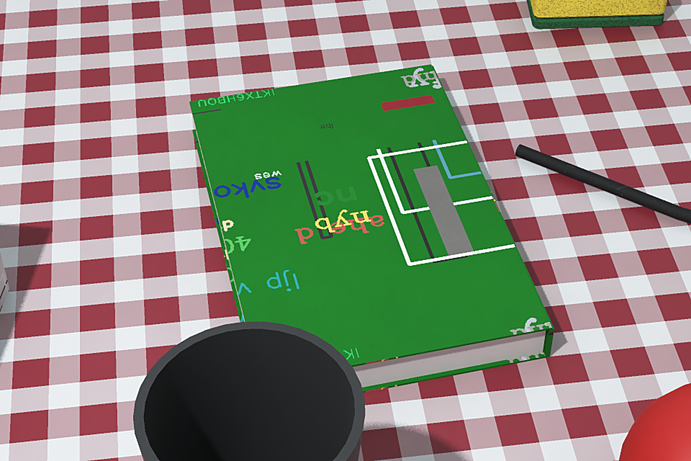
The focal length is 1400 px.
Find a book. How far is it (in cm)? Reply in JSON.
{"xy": [368, 226], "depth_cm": 58.7}
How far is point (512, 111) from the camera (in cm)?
66.8
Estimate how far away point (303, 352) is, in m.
0.424
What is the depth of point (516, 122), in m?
0.662
